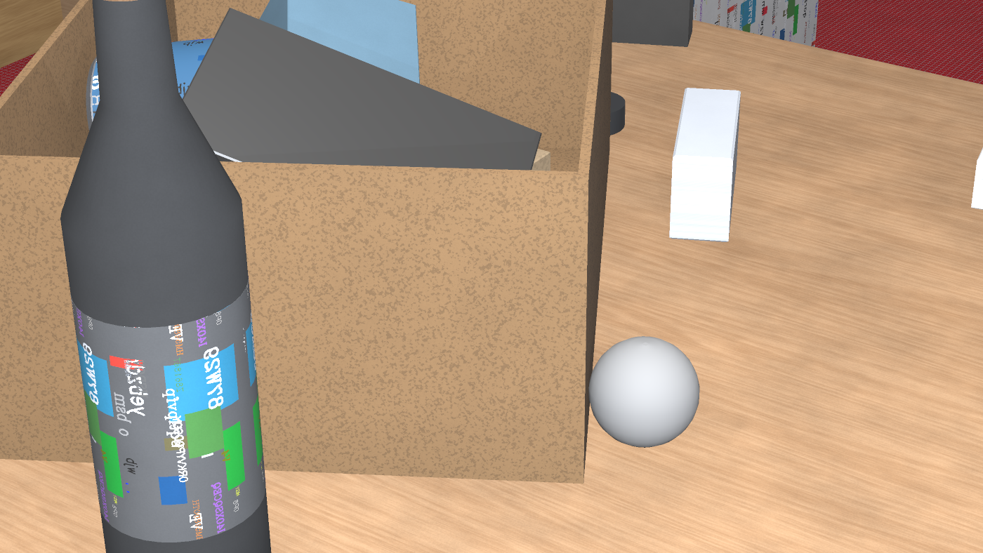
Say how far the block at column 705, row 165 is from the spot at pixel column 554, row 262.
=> 28.7 cm
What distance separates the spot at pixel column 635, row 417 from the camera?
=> 91.9 cm
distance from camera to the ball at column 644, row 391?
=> 91.6 cm
